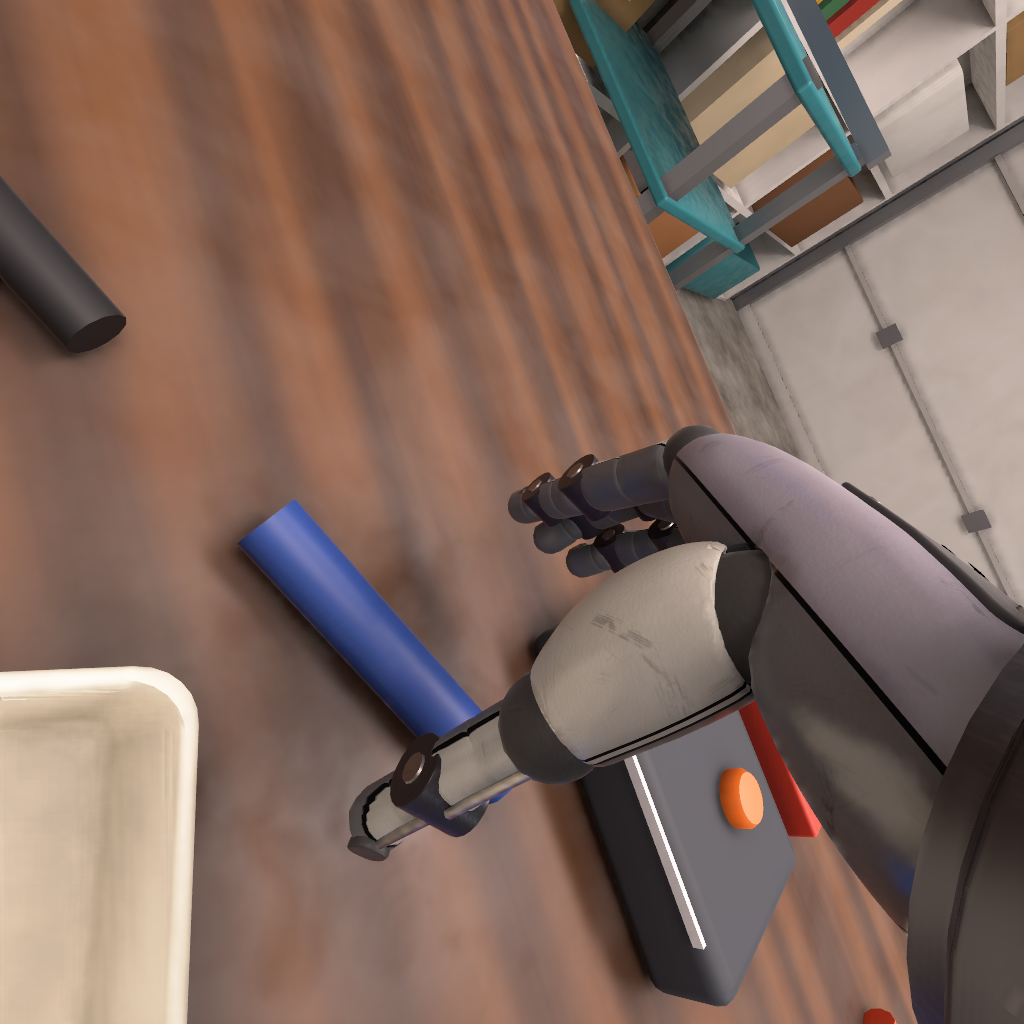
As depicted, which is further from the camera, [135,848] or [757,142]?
[757,142]

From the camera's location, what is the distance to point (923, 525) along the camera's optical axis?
3190 mm

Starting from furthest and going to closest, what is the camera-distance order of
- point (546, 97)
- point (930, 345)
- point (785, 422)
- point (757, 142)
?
point (785, 422)
point (930, 345)
point (757, 142)
point (546, 97)

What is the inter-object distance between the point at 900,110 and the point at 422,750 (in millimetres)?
2990

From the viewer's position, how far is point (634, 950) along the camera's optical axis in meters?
0.21

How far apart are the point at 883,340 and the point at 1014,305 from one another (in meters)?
0.55

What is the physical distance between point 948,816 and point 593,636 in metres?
0.04

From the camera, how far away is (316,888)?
0.15 m

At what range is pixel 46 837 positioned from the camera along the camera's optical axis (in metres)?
0.11

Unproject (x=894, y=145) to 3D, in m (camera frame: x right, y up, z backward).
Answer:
(1.598, 1.531, -2.370)

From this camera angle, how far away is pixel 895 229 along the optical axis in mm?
3092

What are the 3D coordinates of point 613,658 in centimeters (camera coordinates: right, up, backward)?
(1.4, -2.1, -8.0)

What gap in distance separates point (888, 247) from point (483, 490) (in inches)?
151.09

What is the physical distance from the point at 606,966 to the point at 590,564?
14.7 centimetres

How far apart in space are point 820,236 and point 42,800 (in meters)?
3.84

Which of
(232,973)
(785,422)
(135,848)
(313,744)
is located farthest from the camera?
(785,422)

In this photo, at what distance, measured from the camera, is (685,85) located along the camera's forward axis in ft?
5.55

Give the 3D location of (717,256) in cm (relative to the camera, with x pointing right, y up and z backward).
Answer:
(57.5, 71.4, -158.6)

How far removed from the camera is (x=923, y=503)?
10.422 ft

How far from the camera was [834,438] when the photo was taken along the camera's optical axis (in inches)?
134.52

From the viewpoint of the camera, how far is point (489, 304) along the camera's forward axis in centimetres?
29.5

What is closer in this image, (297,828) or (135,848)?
(135,848)
